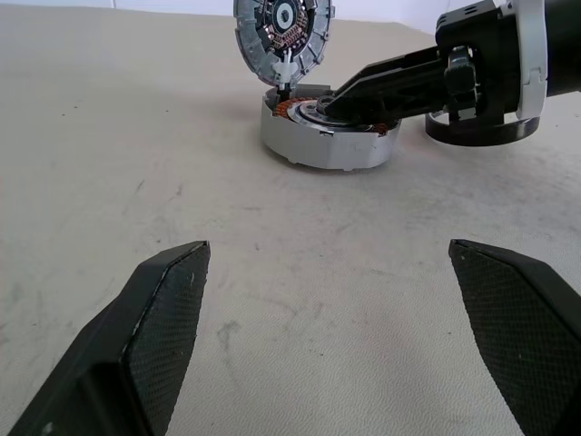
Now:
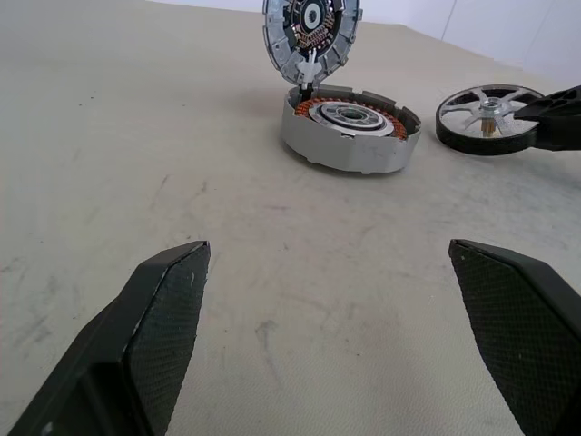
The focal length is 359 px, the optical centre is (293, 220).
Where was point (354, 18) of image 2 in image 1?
[327, 16]
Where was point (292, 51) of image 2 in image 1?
[267, 52]
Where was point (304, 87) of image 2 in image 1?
[282, 88]
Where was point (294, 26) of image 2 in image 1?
[267, 27]
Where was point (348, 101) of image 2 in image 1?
[326, 99]
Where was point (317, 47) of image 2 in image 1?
[292, 47]
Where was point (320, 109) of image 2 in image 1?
[298, 109]
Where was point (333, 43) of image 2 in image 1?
[308, 41]
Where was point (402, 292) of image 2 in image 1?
[374, 289]
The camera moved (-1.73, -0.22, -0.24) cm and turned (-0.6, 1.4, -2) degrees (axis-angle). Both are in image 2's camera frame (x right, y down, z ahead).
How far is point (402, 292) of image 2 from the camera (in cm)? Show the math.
Match in image 1: (374, 289)
Lens distortion: small
Corrected for the turn = (374, 289) rotated by (0.6, -1.4, 2) degrees = (362, 287)
Disparity in x = 362 - 402 = -40 px
Pixels from centre = 362 - 293 = 69 px
Depth = (focal length * move right - pixels from centre * move ahead) / disparity = (359 * (-1.73) - 69 * (-0.24)) / (-40) = (-621.07 - (-16.56)) / (-40) = -604.51 / (-40) = 15.1 cm
